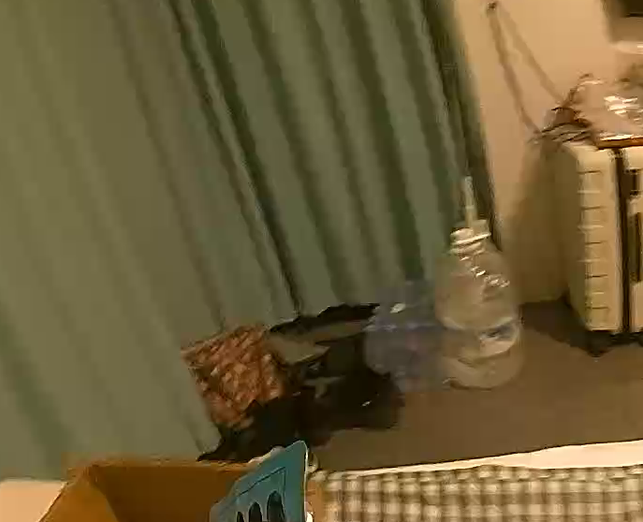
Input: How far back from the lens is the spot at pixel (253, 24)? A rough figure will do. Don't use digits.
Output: One hundred eighty-nine centimetres
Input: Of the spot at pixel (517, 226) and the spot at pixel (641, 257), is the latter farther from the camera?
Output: No
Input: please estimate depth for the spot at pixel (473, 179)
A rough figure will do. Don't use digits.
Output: One hundred ninety-two centimetres
